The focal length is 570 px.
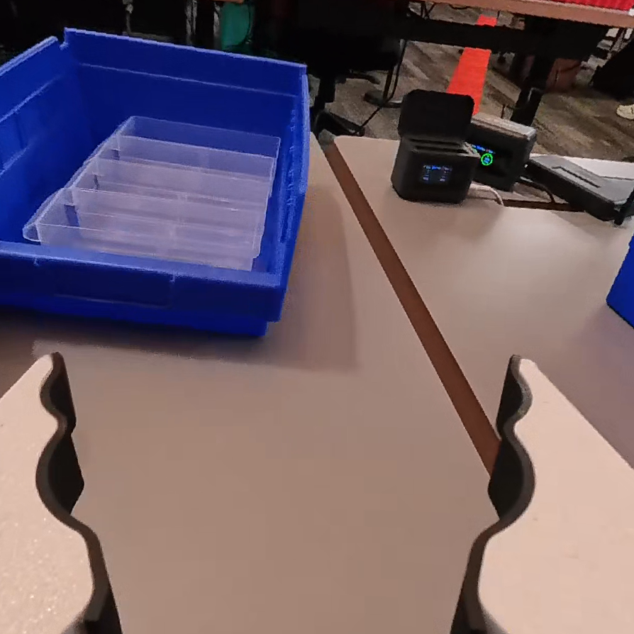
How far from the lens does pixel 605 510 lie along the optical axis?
0.083 metres

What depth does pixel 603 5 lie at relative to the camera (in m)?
1.900

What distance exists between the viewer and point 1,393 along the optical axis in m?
0.294

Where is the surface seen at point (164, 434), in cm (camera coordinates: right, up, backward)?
(-8.1, -6.4, -29.0)

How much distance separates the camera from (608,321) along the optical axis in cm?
48.0

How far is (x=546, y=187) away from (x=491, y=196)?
3.54 inches

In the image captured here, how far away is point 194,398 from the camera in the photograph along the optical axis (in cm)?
31.7

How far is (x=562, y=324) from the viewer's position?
1.521 feet

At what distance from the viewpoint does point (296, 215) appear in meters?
0.345

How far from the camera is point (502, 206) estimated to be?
648mm

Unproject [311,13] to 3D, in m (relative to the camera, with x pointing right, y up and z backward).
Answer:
(-0.024, 0.815, -1.731)

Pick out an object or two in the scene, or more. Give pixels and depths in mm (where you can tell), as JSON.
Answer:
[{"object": "blue bin", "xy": [120, 188]}, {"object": "grey table", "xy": [268, 491], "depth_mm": 272}]
